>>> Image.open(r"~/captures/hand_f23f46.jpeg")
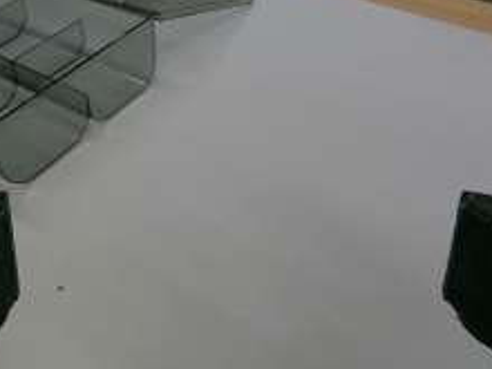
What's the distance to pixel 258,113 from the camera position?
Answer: Depth: 11.3 inches.
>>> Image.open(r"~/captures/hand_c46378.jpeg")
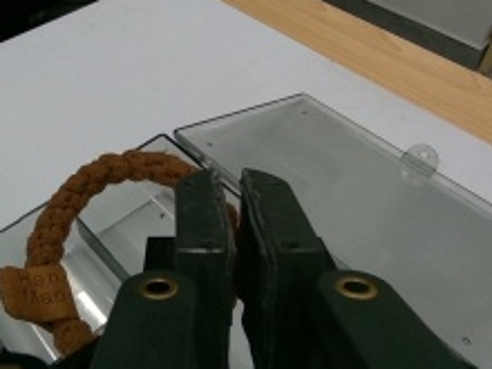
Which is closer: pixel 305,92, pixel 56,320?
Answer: Closer: pixel 56,320
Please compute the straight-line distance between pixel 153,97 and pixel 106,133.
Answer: It's about 1.9 inches.
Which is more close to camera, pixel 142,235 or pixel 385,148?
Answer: Going with pixel 142,235.
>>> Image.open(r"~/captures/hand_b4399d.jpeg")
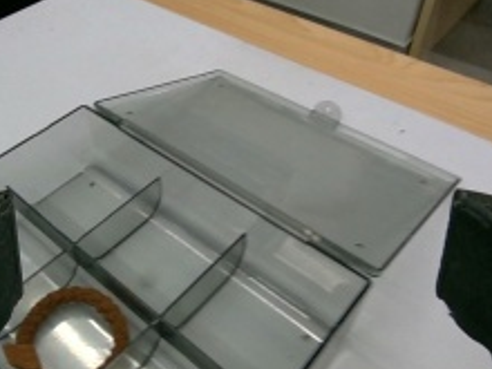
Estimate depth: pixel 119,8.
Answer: Depth: 17.5 inches.
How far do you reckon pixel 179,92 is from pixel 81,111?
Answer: About 3.7 inches, straight-line.
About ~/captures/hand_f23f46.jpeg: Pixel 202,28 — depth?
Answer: Around 13.8 inches.
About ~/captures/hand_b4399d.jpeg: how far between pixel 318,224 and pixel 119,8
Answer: 12.5 inches or so.
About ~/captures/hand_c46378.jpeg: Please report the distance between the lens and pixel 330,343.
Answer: The depth is 2.5 inches.
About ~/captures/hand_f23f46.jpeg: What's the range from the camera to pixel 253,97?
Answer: Roughly 11.7 inches from the viewpoint.
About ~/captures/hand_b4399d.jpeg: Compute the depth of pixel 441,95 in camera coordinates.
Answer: It's roughly 15.6 inches from the lens.
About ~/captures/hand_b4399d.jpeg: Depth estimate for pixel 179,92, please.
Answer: Approximately 13.7 inches.
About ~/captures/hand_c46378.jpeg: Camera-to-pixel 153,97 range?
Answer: About 13.6 inches from the camera.
